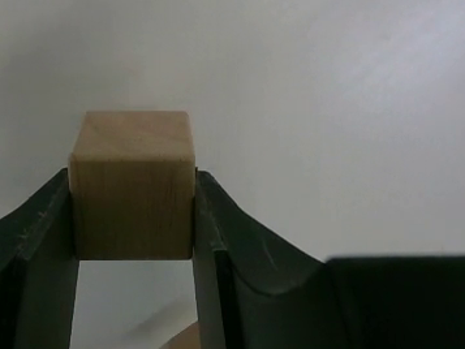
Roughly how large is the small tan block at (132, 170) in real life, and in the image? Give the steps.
Real size ~ 3.8 cm
Edges: (132, 112), (132, 258)
Size in the image = 258 - 112 = 146 px
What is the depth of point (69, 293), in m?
0.12
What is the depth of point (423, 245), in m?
0.19
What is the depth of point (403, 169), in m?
0.18
